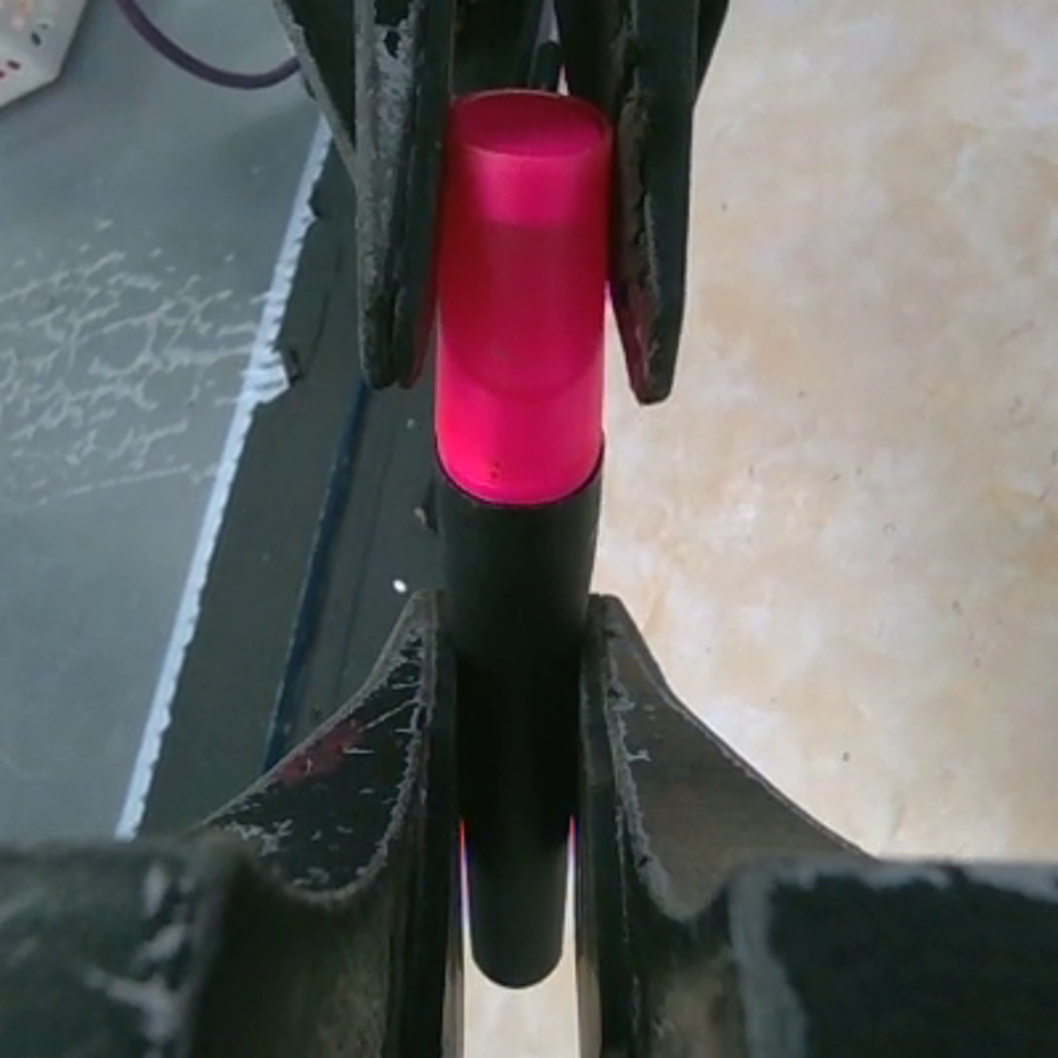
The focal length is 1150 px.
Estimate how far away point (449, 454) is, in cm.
10.7
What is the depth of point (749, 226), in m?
0.375
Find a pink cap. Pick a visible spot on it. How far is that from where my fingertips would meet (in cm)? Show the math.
Where the fingertips would meet: at (529, 628), depth ≈ 14.9 cm
Pink cap: at (531, 141), depth ≈ 9.4 cm
Ahead = object depth − fingertip depth = 9.4 − 14.9 = -5.5 cm
Right of the fingertips ≈ 0.2 cm
Down from the fingertips ≈ -4.7 cm
Distance = √(ahead² + right² + down²) = √((-5.5)² + 0.2² + (-4.7)²) = 7.2 cm
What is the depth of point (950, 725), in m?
0.271
